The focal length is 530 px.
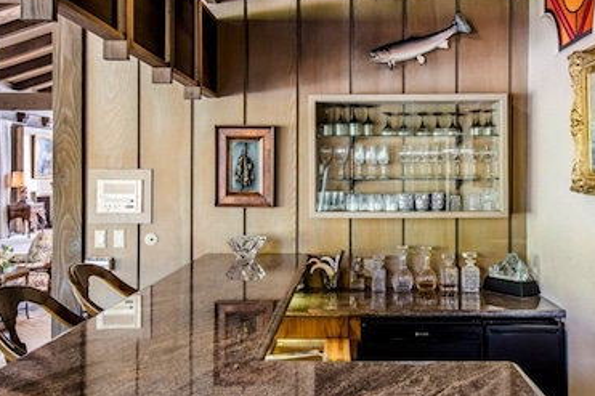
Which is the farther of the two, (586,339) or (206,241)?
(206,241)

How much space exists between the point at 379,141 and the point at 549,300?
1378 mm

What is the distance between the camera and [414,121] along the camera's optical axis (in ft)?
10.8

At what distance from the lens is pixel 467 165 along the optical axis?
3284mm

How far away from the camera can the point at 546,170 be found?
3004mm

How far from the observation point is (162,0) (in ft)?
7.62

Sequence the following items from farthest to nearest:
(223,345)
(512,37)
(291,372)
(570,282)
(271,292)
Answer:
(512,37) → (570,282) → (271,292) → (223,345) → (291,372)

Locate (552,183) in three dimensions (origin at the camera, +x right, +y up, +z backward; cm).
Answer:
(145, 8, -292)

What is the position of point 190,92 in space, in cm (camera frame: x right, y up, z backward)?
(-60, 60, -300)

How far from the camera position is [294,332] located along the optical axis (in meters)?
3.00

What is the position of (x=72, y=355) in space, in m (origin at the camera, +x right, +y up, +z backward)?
(-0.61, -0.42, -1.49)

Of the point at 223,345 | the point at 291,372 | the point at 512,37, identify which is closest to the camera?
the point at 291,372

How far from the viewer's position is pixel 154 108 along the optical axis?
340cm

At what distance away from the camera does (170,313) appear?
6.25 ft

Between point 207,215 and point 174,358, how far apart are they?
79.7 inches

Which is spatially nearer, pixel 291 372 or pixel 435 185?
pixel 291 372

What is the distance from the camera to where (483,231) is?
333 cm

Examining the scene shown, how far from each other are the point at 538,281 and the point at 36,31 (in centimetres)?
751

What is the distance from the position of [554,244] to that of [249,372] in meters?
2.26

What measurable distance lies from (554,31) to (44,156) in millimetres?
10633

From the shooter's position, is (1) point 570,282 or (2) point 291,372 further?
(1) point 570,282

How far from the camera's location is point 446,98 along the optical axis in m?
3.14

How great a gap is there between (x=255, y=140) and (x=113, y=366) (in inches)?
84.3
